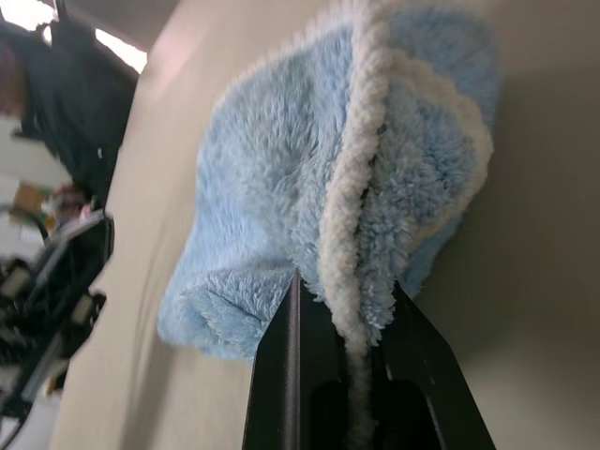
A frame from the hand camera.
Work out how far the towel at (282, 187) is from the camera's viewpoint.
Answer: Approx. 3.2 inches
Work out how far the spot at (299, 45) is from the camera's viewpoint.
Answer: Approx. 3.3 inches
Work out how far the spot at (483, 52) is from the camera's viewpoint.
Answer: Approx. 3.2 inches
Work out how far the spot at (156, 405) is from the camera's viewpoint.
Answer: Approx. 9.5 inches
